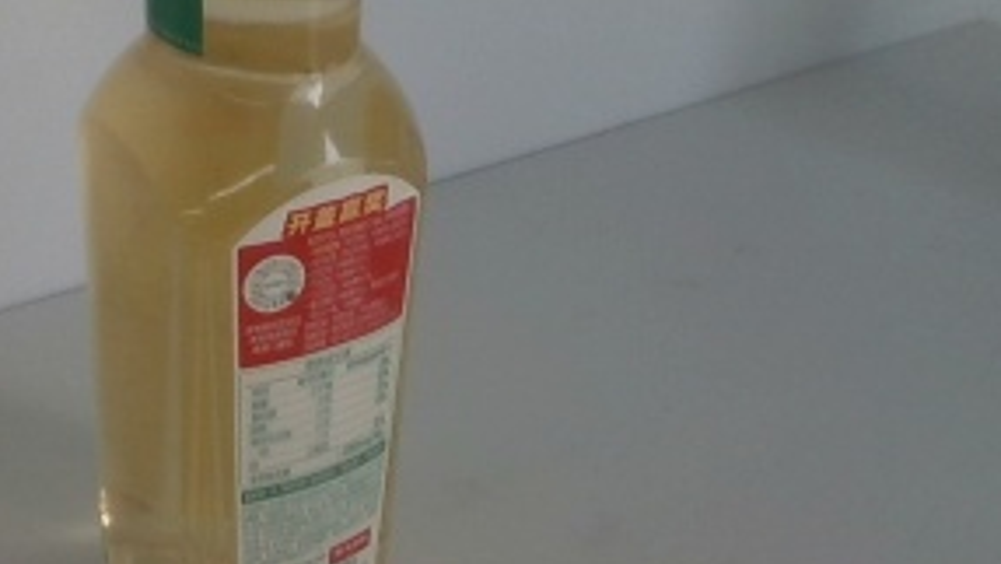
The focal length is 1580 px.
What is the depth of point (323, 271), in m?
0.309
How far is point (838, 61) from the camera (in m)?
0.652
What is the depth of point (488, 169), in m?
0.574
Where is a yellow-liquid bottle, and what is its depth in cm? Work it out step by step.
Pixel: (250, 127)
Opposite edges: (88, 252), (413, 235)
Size in the image = √((413 - 88)² + (252 - 235)²) = 325 px
Actual size ≈ 6.5 cm
Distance from the camera = focal length × actual size / size in the image = 1580 × 6.5 / 325 = 31.6 cm
